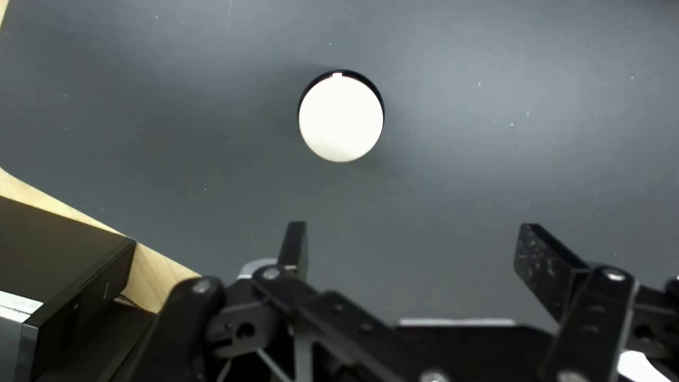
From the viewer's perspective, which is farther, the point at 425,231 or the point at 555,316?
the point at 425,231

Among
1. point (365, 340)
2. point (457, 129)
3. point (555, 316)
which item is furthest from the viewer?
point (457, 129)

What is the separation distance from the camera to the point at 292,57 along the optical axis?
0.351m

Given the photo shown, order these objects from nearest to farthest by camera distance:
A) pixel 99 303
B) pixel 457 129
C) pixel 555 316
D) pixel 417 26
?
pixel 555 316 < pixel 417 26 < pixel 457 129 < pixel 99 303

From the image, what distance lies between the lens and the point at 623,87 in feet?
1.184

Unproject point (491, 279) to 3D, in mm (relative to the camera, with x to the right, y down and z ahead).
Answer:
(165, 96, 427)

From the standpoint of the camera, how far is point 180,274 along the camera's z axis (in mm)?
1276

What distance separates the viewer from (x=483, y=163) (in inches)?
15.09

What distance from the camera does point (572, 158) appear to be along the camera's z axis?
1.254 ft

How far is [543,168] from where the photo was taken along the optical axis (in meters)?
0.385

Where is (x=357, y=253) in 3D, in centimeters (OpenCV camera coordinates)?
(1.8, 6.5, 41.5)

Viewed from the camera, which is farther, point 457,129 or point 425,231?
point 425,231

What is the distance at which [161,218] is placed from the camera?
1.313ft

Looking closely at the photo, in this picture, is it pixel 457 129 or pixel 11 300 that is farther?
pixel 11 300

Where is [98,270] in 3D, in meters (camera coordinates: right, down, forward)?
(-0.658, 0.210, 1.056)

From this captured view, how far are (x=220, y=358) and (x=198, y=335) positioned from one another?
0.024m

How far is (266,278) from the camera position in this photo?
111mm

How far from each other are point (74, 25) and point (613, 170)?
0.521m

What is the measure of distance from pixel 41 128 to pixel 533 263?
0.429 meters

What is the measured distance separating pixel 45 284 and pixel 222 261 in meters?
0.798

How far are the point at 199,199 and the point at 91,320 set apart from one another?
37.86 inches

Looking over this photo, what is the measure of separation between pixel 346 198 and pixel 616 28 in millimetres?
286

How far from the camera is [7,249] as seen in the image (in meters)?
1.008
